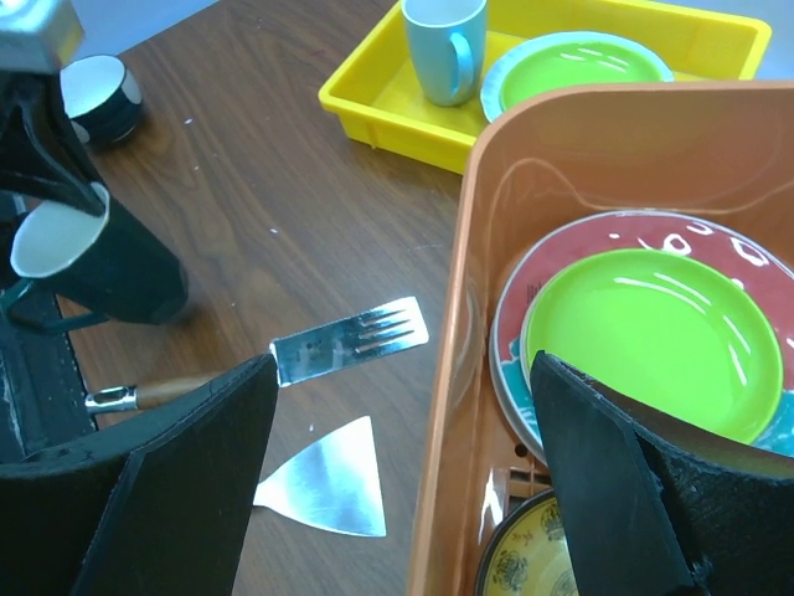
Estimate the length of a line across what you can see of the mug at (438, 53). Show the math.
Real span: about 7.3 cm
Opposite edges: (411, 53), (484, 53)
Apparent span = 484 - 411 = 73 px
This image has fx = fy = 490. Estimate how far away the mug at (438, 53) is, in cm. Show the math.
Depth = focal length * real span / apparent span = 490 * 7.3 / 73 = 49.0 cm
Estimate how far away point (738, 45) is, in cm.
46.0
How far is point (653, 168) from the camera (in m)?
0.335
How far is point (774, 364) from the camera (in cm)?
29.1
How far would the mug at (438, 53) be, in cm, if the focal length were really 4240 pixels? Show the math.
Depth = focal length * real span / apparent span = 4240 * 7.3 / 73 = 424.0 cm
